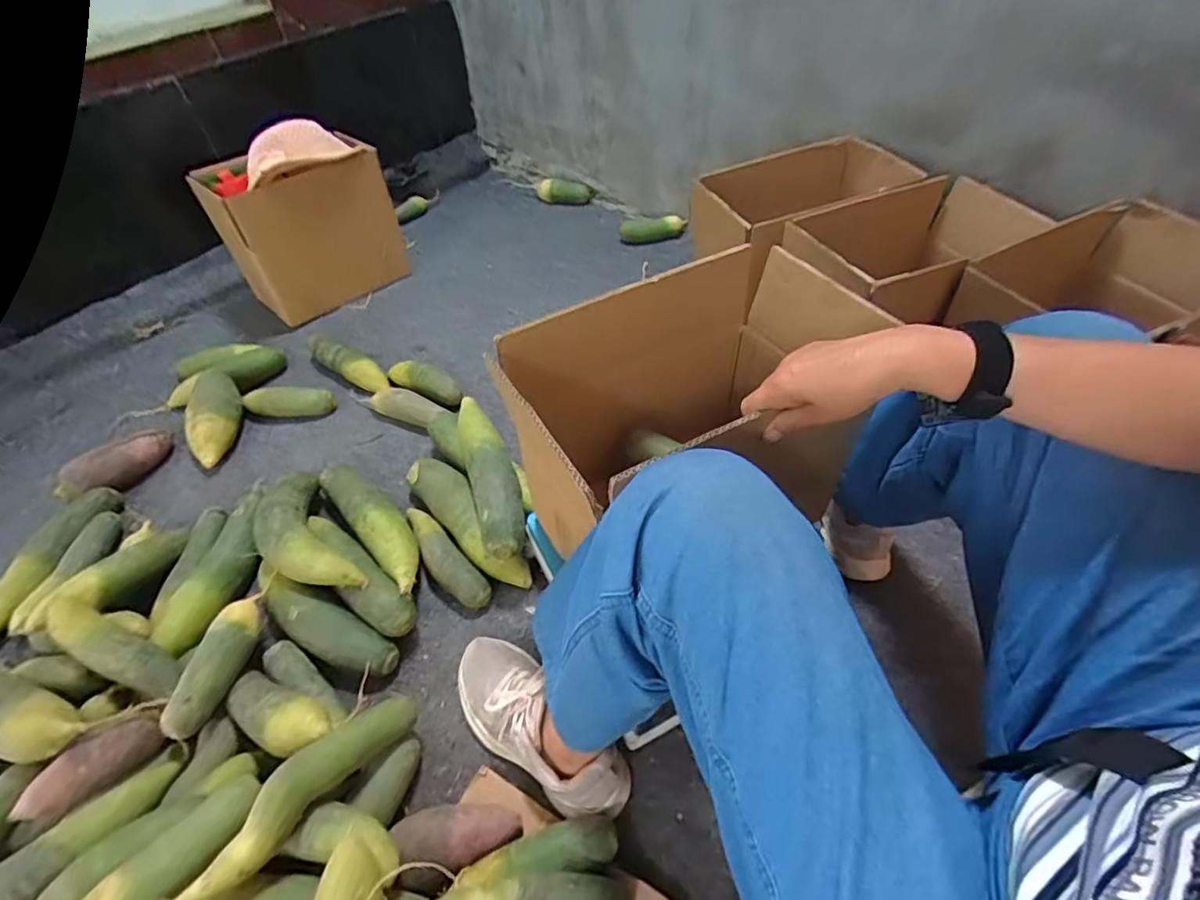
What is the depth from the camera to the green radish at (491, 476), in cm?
78.7
